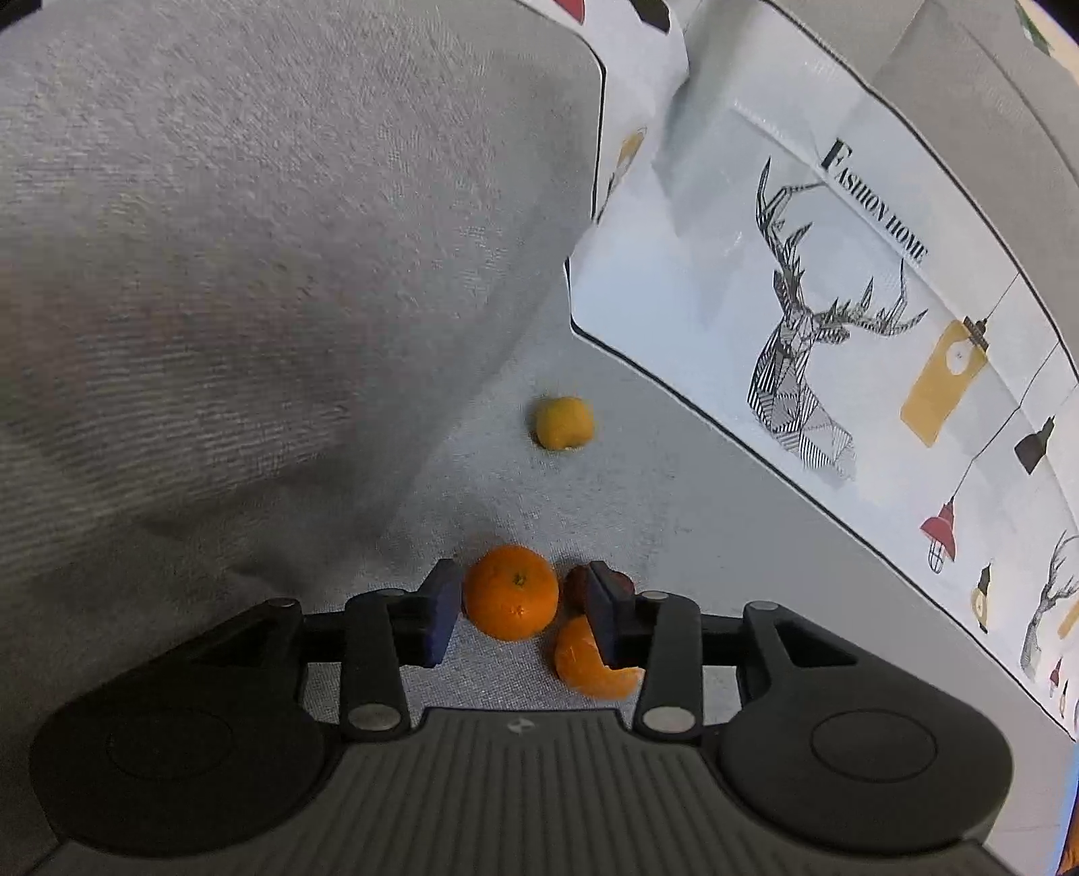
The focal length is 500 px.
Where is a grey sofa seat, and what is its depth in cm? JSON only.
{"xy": [709, 540], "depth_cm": 26.8}
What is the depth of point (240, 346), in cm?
7.2
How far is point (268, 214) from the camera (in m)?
0.07
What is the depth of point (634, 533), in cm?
25.1
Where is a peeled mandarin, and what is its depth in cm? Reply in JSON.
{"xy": [584, 664], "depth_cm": 18.8}
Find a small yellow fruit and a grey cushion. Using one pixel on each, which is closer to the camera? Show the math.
Small yellow fruit: pixel (564, 423), depth ≈ 23.9 cm
Grey cushion: pixel (237, 270), depth ≈ 6.9 cm
Depths: 6.9 < 23.9
Closer to the camera: grey cushion
